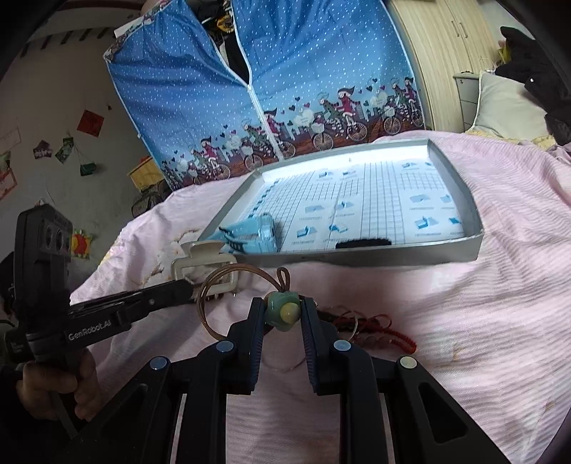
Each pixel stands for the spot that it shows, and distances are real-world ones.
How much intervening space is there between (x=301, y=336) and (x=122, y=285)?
0.341 meters

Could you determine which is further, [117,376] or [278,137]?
[278,137]

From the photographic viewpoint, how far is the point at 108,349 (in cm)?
20.2

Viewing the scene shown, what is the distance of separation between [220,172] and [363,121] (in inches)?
30.62

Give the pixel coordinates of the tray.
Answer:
(393, 257)

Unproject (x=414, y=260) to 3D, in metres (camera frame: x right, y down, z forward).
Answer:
(0.113, 0.010, 0.163)

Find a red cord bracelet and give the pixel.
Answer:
(375,328)

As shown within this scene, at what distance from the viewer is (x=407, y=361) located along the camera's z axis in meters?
0.065

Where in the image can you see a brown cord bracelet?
[211, 289]

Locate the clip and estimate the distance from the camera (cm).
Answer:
(203, 261), 20.1 cm

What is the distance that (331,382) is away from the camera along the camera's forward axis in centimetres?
6.4

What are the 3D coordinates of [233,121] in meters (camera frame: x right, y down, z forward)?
(-0.232, -0.613, 0.916)

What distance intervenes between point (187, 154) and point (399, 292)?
4.066 feet

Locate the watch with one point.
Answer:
(253, 232)

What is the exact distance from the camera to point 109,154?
67.31 inches

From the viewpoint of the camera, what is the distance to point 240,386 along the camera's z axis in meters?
0.064

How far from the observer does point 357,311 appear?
0.528 ft

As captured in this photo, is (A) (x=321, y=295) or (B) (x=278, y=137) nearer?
(A) (x=321, y=295)

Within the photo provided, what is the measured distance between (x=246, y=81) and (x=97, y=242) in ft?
6.510

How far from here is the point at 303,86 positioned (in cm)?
76.0

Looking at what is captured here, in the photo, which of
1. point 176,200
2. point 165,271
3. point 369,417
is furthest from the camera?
point 176,200

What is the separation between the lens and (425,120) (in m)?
0.796
